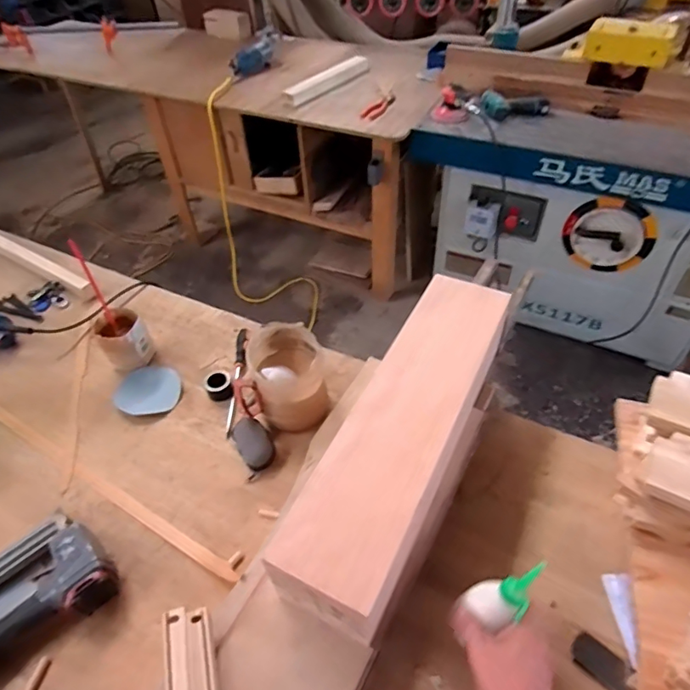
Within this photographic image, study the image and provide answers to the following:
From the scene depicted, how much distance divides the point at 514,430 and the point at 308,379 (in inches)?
13.25

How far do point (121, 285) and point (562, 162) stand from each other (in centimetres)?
118.0

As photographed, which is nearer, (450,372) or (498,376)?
(450,372)

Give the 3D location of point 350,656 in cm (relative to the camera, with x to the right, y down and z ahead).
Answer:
(0.6, 33.4, 53.3)

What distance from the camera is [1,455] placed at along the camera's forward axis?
780 mm

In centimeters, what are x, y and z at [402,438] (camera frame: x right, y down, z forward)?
(6.7, 10.9, 57.9)

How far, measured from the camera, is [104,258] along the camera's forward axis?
221.3 centimetres

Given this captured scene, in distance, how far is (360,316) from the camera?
2.025 m

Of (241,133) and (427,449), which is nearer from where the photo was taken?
(427,449)

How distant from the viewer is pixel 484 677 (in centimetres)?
47.0

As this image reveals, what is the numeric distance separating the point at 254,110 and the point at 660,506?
1.651m

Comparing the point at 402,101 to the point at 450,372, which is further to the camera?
the point at 402,101

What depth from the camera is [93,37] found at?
2.046 meters

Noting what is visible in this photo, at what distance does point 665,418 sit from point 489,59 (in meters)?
1.362

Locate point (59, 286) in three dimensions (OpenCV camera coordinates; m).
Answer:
(-0.594, -0.121, 1.033)

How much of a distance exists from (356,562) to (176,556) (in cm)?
31.7

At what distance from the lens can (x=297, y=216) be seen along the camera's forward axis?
198.4 cm

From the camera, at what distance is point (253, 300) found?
208.3cm

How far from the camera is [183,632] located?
53.5 cm

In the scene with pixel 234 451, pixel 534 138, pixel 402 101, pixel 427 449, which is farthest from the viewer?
pixel 402 101

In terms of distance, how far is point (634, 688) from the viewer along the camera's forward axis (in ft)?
1.797

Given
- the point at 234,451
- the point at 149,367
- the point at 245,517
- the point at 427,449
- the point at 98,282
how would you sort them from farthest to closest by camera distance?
the point at 98,282 → the point at 149,367 → the point at 234,451 → the point at 245,517 → the point at 427,449

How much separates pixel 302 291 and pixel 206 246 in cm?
49.9
